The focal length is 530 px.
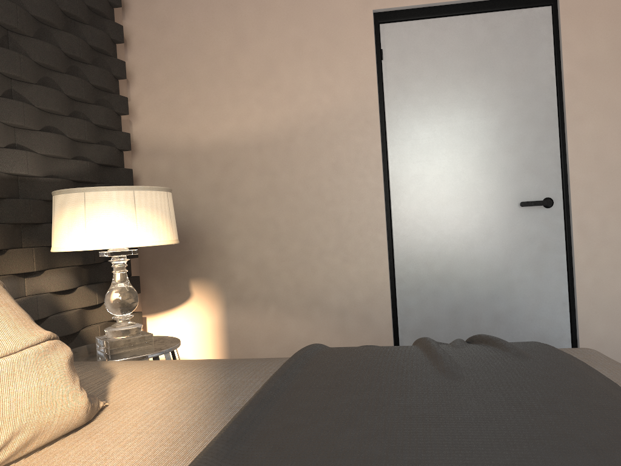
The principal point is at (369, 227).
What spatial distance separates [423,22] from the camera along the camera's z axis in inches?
117

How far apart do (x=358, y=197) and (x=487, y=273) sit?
83cm

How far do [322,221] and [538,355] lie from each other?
2020 mm

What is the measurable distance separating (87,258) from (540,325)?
2.35 m

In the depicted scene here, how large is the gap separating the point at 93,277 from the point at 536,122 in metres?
2.43

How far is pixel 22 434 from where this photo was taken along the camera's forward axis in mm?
699

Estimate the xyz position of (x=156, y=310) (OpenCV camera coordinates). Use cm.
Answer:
(-126, 49, 314)

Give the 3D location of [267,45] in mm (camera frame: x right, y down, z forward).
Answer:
(-580, -1035, 3038)

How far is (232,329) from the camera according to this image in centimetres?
309

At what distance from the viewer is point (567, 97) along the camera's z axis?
9.33 feet

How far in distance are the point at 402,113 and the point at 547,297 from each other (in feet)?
4.25

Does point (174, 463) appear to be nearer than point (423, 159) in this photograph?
Yes

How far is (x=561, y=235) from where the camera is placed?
2912 millimetres

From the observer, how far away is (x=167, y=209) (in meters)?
2.11

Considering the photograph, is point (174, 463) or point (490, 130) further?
point (490, 130)

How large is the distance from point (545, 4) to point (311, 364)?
2.58 metres

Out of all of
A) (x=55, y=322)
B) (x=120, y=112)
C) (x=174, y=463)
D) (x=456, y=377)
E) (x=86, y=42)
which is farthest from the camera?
(x=120, y=112)

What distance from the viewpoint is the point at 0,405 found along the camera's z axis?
0.66m

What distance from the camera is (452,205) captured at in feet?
9.78

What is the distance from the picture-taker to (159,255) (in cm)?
314

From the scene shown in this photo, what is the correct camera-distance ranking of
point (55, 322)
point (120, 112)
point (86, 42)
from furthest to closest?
point (120, 112) > point (86, 42) > point (55, 322)

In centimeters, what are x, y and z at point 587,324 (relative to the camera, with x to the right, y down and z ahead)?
(117, 52, 285)
